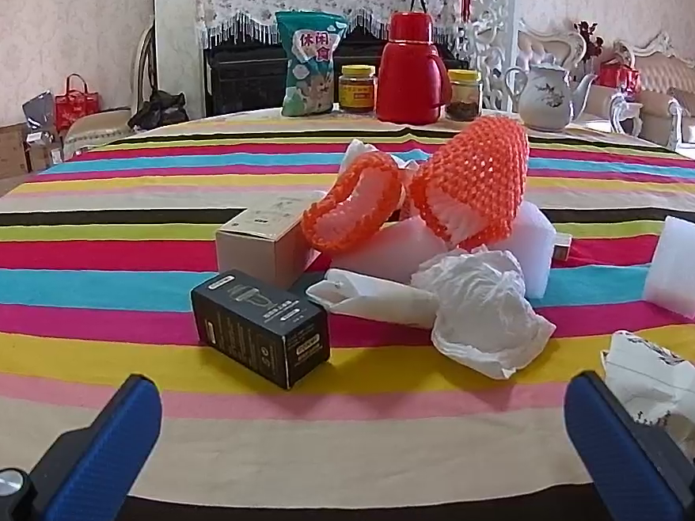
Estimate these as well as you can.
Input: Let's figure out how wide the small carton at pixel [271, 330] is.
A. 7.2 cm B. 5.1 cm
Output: B
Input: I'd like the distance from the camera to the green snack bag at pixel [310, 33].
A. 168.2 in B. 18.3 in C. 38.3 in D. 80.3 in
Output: C
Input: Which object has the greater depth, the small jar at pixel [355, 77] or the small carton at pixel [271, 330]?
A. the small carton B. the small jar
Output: B
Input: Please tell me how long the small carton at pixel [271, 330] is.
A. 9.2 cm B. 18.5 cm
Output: A
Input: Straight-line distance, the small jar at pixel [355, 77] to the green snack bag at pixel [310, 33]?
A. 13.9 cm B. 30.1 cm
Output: A
